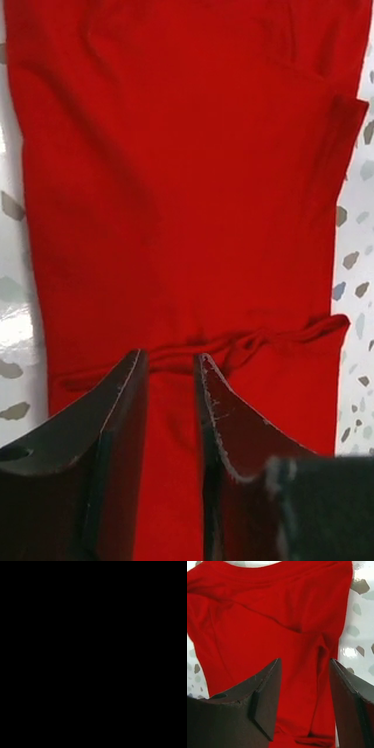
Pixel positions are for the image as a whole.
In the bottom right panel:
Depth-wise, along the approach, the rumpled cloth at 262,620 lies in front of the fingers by 85 millimeters.
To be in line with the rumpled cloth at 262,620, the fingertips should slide 55 millimeters left.
